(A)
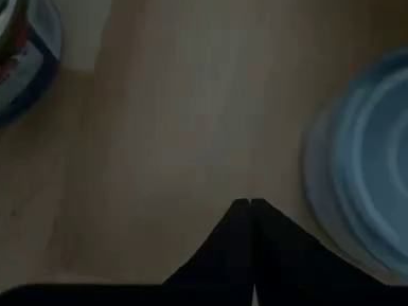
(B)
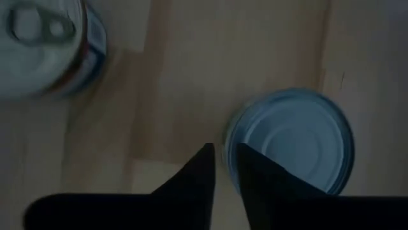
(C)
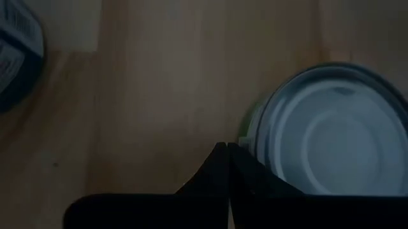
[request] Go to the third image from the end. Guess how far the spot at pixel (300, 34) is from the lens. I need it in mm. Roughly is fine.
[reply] 151 mm
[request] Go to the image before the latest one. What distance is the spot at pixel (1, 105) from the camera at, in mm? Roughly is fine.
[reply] 142 mm
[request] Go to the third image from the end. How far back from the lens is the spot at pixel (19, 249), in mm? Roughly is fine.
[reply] 132 mm
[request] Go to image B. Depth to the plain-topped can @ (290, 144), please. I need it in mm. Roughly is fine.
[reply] 124 mm
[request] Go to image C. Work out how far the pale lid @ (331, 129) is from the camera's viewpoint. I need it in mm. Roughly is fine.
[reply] 118 mm
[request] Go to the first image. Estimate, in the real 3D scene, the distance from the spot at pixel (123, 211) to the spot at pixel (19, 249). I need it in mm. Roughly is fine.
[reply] 41 mm
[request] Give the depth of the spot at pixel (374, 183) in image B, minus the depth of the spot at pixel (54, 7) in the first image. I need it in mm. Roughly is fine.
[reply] 33 mm
